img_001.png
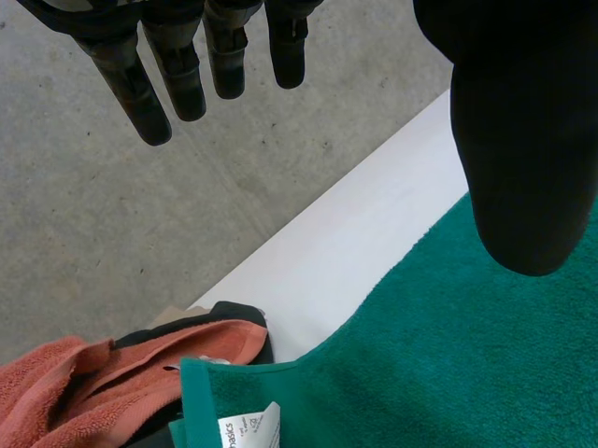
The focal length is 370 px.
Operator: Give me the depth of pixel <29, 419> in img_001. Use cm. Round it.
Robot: 24 centimetres.
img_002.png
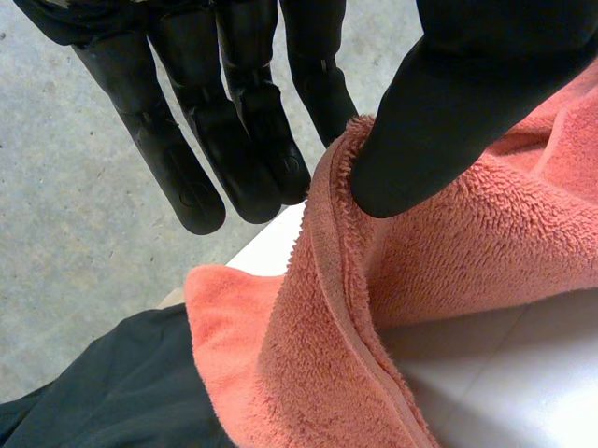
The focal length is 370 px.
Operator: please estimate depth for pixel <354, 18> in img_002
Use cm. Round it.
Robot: 78 centimetres.
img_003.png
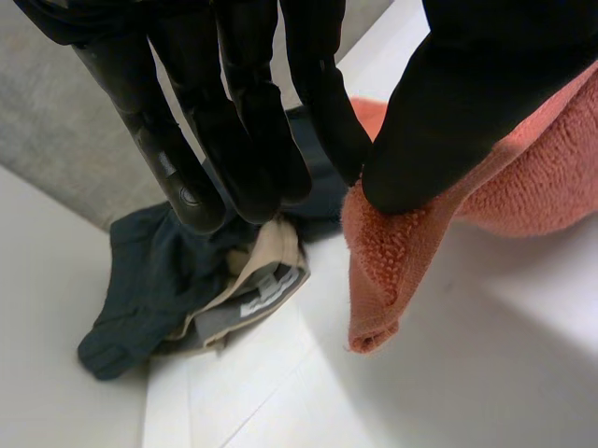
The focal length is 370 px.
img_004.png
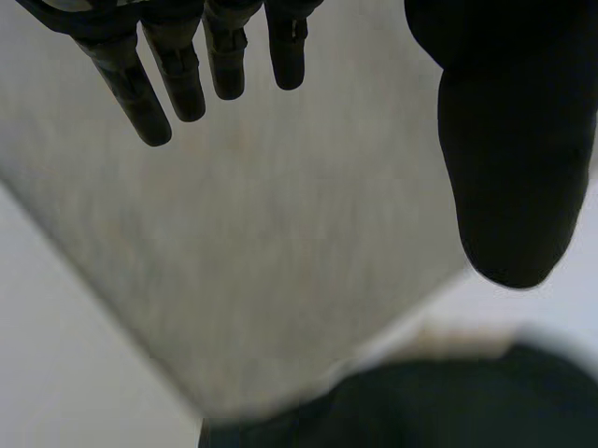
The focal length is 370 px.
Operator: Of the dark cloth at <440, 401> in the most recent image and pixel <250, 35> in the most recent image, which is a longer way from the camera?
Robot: Pixel <250, 35> in the most recent image.
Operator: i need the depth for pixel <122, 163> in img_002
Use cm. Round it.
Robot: 61 centimetres.
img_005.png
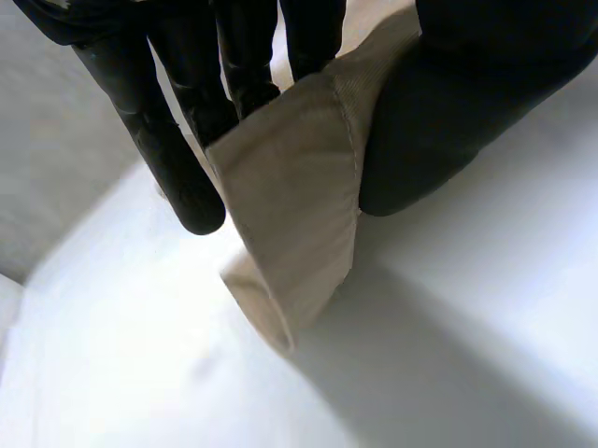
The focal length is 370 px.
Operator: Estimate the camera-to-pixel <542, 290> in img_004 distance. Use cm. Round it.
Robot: 47 centimetres.
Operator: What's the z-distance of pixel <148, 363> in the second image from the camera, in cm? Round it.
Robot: 36 centimetres.
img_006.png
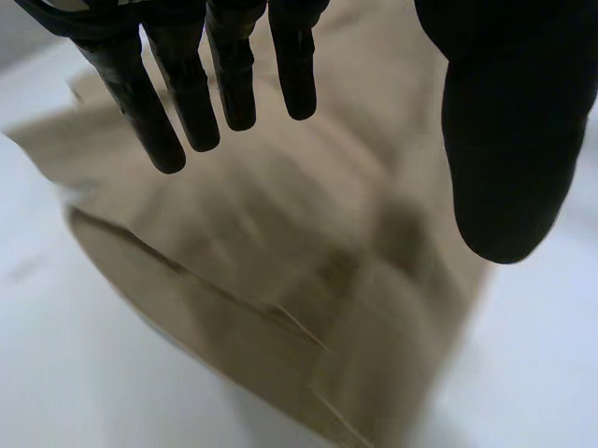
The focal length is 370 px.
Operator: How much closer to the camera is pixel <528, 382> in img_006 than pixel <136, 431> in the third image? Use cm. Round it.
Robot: 15 centimetres.
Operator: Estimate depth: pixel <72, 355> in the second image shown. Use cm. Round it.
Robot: 61 centimetres.
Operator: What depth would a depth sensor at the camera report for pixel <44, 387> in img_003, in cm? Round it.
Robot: 34 centimetres.
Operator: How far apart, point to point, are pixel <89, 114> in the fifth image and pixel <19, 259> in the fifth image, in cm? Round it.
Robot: 30 centimetres.
